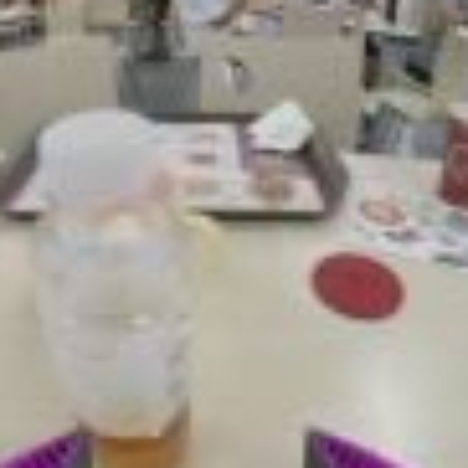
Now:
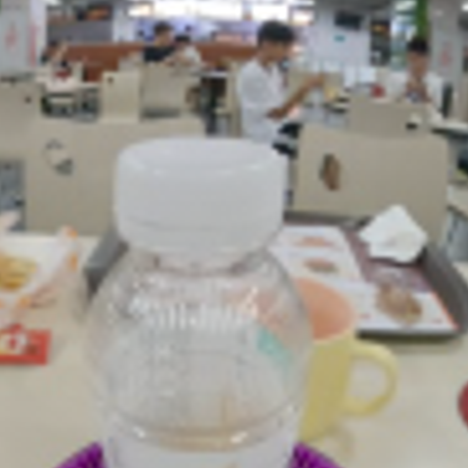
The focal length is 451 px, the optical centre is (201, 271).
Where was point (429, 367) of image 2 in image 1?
[289, 243]
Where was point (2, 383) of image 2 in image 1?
out of view
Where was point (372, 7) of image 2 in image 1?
out of view
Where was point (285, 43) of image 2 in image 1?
out of view
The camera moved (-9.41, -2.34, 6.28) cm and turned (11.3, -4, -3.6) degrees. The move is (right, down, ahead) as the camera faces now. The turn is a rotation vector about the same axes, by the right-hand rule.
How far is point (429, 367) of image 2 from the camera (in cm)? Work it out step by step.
Same point in image 1: (289, 243)
Lens distortion: too large to triangulate
Depth by eye ≈ 37.3 cm
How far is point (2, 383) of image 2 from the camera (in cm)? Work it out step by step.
Same point in image 1: out of view, so can't triangulate
Depth by eye ≈ 34.5 cm
